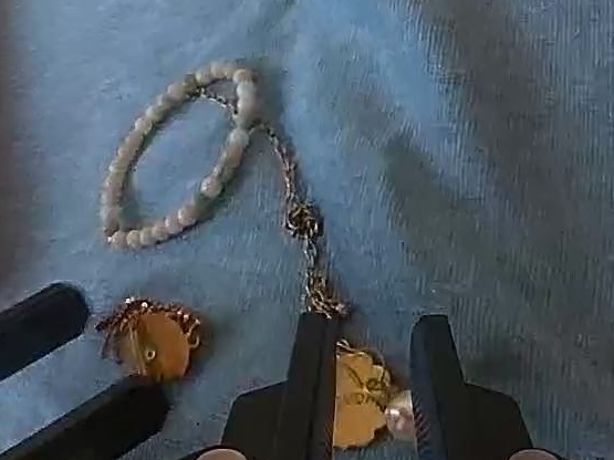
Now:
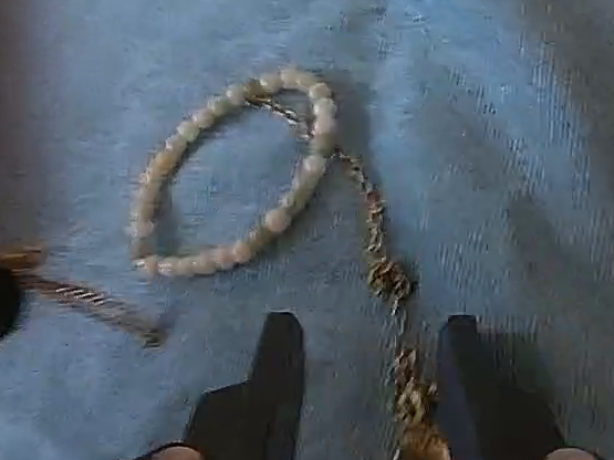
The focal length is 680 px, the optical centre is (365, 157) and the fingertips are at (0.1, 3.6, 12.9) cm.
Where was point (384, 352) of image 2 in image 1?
[300, 283]
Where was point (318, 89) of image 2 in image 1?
[240, 74]
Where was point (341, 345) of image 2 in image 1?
[266, 283]
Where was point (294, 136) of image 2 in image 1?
[225, 117]
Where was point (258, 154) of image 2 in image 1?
[197, 136]
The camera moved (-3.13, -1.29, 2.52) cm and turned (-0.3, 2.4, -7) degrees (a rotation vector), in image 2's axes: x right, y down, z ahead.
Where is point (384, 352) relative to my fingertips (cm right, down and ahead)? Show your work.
Match in image 1: (300, 283)
Lens distortion: small
Corrected for the turn = (300, 283) rotated by (0.3, -2.4, 7) degrees = (257, 269)
Shift in x = 257 − 384 = -127 px
Pixels from centre = 257 − 365 = -108 px
Depth = (focal length × move right − pixels from centre × move ahead) / shift = (680 × (-3.13) − (-108) × 2.52) / (-127) = (-2128.4 − (-272.16)) / (-127) = -1856.24 / (-127) = 14.6 cm
Right of the camera = (x − centre x) × depth / focal length = (384 − 365) × 14.6 / 680 = 0.4 cm
Down from the camera = (y − centre y) × depth / focal length = (352 − 157) × 14.6 / 680 = 4.2 cm
Offset = (right, down, depth) − fingertips = (0.4, 4.2, 14.6) − (0.1, 3.6, 12.9) = (0.3, 0.6, 1.7) cm
Between the fingers? maybe
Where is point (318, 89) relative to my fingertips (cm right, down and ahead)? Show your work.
Match in image 1: (240, 74)
Lens distortion: small
Corrected for the turn = (240, 74) rotated by (0.3, -2.4, 7) degrees = (222, 53)
Shift in x = 222 − 318 = -96 px
Pixels from centre = 222 − 365 = -143 px
Depth = (focal length × move right − pixels from centre × move ahead) / shift = (680 × (-3.13) − (-143) × 2.52) / (-96) = (-2128.4 − (-360.36)) / (-96) = -1768.04 / (-96) = 18.4 cm
Right of the camera = (x − centre x) × depth / focal length = (318 − 365) × 18.4 / 680 = -1.3 cm
Down from the camera = (y − centre y) × depth / focal length = (89 − 157) × 18.4 / 680 = -1.8 cm
Offset = (right, down, depth) − fingertips = (-1.3, -1.8, 18.4) − (0.1, 3.6, 12.9) = (-1.4, -5.4, 5.5) cm
Between the fingers? no
